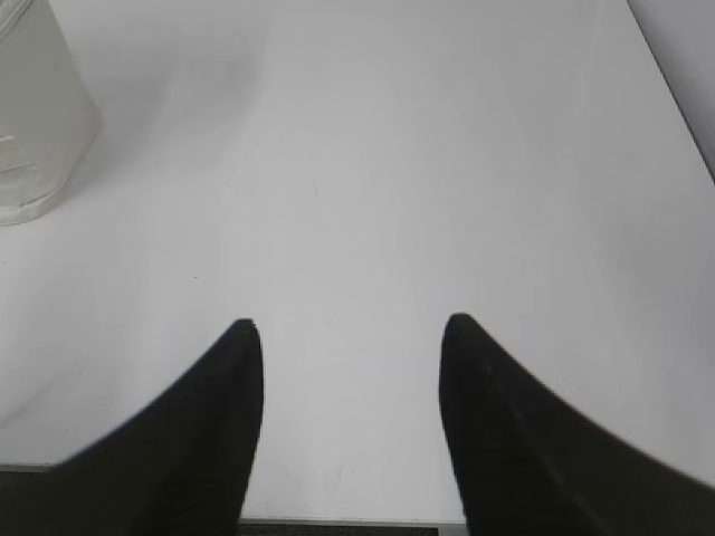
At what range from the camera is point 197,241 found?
0.40m

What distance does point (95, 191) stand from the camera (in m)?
0.43

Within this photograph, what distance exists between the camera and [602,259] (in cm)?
39.1

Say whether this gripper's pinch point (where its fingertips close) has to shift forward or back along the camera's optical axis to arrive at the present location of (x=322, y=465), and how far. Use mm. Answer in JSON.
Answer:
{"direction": "forward", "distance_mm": 186}

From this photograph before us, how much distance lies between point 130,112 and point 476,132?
11.92 inches

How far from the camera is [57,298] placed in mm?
374

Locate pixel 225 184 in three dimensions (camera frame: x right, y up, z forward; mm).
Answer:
(-107, 50, 434)

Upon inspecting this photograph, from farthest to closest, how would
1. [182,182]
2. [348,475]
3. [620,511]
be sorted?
[182,182]
[348,475]
[620,511]

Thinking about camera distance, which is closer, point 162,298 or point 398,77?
point 162,298

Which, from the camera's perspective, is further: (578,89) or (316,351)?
(578,89)

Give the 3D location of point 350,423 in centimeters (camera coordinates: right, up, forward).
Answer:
(-0.6, -10.3, 32.1)

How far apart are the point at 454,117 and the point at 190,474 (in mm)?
448

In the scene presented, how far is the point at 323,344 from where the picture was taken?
0.35 metres

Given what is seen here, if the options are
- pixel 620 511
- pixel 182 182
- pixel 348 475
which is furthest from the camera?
pixel 182 182

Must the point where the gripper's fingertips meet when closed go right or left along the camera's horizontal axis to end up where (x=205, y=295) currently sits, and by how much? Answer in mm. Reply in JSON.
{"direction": "left", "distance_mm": 104}

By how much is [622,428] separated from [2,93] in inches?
16.21

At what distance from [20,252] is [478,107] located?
1.261ft

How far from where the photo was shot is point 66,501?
0.200ft

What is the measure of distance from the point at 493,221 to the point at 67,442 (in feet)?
1.03

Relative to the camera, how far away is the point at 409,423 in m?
0.32

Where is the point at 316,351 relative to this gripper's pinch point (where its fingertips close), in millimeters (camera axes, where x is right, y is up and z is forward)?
(-26, -41, 228)

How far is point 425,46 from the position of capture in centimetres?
54.8

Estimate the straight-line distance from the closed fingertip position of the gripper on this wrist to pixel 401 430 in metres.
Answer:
0.21

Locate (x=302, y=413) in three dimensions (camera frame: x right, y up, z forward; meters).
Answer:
(-0.034, -0.098, 0.325)

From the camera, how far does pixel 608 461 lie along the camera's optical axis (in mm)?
68

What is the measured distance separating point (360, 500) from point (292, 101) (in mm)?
340

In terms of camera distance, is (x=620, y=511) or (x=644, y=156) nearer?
(x=620, y=511)
